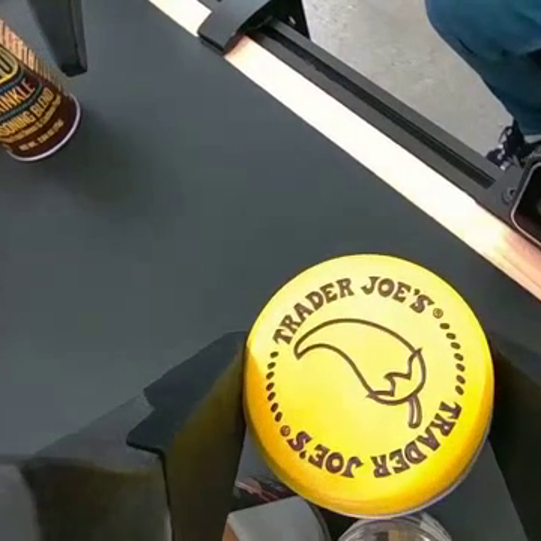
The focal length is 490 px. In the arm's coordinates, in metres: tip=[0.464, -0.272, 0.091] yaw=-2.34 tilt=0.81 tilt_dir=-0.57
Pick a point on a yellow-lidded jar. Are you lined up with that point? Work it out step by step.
Yellow-lidded jar: pixel (370, 380)
Where the gripper would land, going straight down: (367, 360)
Gap right in the image ≈ 0.002 m
Gap up in the image ≈ -0.009 m
Image right, in the arm's axes = (cos(yaw), sin(yaw)) = (cos(-2.34), sin(-2.34)) = (-0.696, -0.718)
Image up, in the arm's axes = (-sin(yaw), cos(yaw)) = (0.718, -0.696)
Move = gap right · image right + gap up · image up = 0.002 · (-0.696, -0.718) + (-0.009) · (0.718, -0.696) = (-0.008, 0.005) m
Goal = tip + move = (0.464, -0.272) + (-0.008, 0.005) = (0.456, -0.267) m
Distance to move = √((-0.008)² + 0.005²) = 0.009 m
Lined up (within 0.02 m)? 0.009 < 0.02, so yes
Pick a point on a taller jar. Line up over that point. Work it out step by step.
Taller jar: pixel (9, 75)
Where the gripper would land, going straight down: (367, 360)
Gap right in the image ≈ -0.174 m
Gap up in the image ≈ 0.159 m
Image right, in the arm's axes = (cos(yaw), sin(yaw)) = (cos(-2.34), sin(-2.34)) = (-0.696, -0.718)
Image up, in the arm's axes = (-sin(yaw), cos(yaw)) = (0.718, -0.696)
Move = gap right · image right + gap up · image up = -0.174 · (-0.696, -0.718) + 0.159 · (0.718, -0.696) = (0.235, 0.014) m
Goal = tip + move = (0.464, -0.272) + (0.235, 0.014) = (0.699, -0.258) m
Distance to move = √(0.235² + 0.014²) = 0.235 m
Lined up before the move (within 0.02 m)? 0.235 ≥ 0.02, so no
